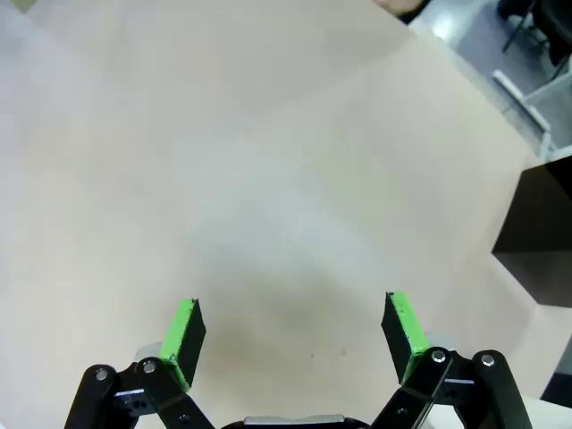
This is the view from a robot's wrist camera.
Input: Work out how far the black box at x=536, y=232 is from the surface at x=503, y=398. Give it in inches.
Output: 9.3 in
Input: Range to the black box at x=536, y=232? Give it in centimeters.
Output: 23.3 cm
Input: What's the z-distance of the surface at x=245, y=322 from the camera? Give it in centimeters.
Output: 24.3 cm
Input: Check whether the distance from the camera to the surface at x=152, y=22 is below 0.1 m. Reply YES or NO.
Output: NO
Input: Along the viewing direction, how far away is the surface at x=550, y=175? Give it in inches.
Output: 9.8 in
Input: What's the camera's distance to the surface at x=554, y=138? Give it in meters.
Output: 1.370 m
